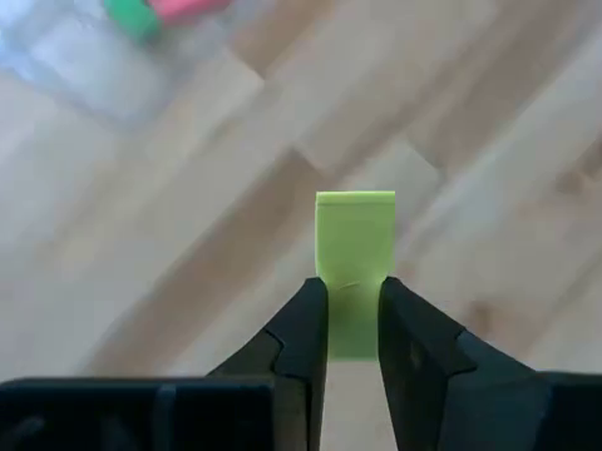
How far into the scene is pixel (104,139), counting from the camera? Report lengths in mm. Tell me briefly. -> Looks like 268 millimeters.
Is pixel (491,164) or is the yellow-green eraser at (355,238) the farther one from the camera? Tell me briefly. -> Probably pixel (491,164).
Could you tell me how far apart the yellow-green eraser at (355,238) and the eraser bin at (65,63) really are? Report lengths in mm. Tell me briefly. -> It comes to 272 millimeters.
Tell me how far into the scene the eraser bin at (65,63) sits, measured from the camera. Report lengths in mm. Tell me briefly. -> It's 279 millimeters away.
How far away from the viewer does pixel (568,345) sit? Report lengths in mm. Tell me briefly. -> Somewhere near 221 millimeters.
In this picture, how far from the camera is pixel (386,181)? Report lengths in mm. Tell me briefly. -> It's 245 millimeters away.
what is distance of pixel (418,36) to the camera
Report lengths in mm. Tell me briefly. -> About 255 millimeters.
